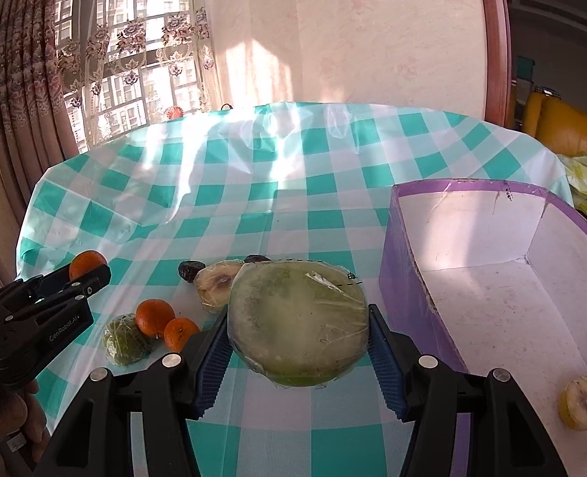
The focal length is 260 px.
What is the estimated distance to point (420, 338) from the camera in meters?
0.136

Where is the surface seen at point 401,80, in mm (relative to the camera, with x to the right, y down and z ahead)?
(349, -522, 695)

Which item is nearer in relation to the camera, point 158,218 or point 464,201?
point 464,201

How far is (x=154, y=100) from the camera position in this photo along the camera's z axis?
3.506 ft

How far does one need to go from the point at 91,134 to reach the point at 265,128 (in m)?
0.954

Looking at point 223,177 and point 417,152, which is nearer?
point 417,152

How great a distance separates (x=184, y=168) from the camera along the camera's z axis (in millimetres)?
543

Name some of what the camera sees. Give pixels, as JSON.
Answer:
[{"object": "yellow chair", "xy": [575, 134]}, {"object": "purple box", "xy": [401, 261]}]

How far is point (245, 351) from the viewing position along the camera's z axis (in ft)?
0.288

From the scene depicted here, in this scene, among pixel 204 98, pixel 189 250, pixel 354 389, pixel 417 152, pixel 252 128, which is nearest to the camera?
pixel 354 389

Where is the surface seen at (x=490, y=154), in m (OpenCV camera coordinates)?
(0.326, -0.143, 0.330)

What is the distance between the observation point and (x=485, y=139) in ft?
1.151

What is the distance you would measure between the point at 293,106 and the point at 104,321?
534 millimetres

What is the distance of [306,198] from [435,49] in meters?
0.636

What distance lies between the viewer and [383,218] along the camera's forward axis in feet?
1.336

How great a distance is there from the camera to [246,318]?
9.6 cm

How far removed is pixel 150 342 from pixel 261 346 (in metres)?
0.217

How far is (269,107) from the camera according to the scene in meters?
0.524
